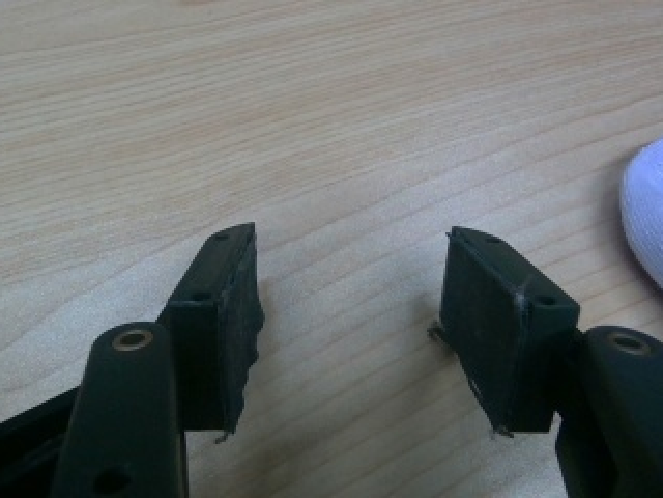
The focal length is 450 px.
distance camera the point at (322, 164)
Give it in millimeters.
129 mm.
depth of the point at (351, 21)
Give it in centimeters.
15.7 cm.
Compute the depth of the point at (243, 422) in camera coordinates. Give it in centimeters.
9.7 cm.
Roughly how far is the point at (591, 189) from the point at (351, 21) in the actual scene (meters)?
0.095 m.
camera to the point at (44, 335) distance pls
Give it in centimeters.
10.3 cm.
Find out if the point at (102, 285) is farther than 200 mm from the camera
No.
